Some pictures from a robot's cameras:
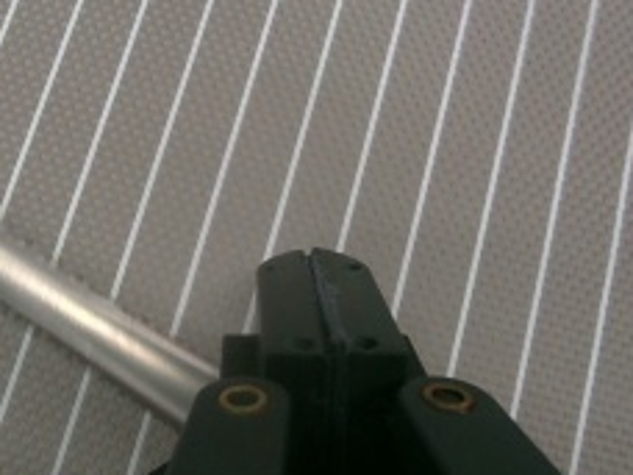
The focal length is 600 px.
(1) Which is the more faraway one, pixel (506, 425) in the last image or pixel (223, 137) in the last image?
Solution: Pixel (223, 137) in the last image.
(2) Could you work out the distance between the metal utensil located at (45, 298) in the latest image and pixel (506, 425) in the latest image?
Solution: 8 cm.
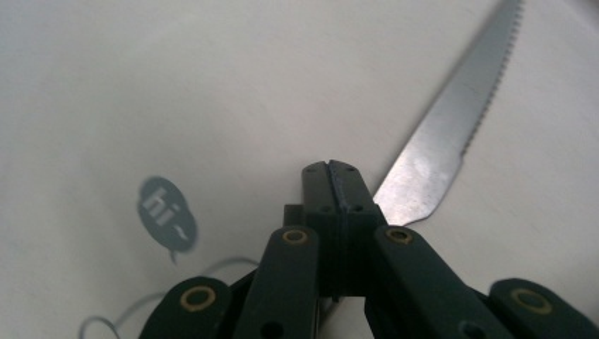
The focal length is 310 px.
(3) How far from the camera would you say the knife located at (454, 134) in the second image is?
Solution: 11 cm.
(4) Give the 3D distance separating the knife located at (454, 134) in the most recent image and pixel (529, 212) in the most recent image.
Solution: 4 cm.
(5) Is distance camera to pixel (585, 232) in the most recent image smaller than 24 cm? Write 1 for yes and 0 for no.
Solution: 1
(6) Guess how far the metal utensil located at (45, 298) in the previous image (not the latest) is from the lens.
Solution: 10 cm.
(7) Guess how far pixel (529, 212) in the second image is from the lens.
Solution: 11 cm.
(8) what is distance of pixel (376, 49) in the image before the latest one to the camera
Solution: 13 cm.
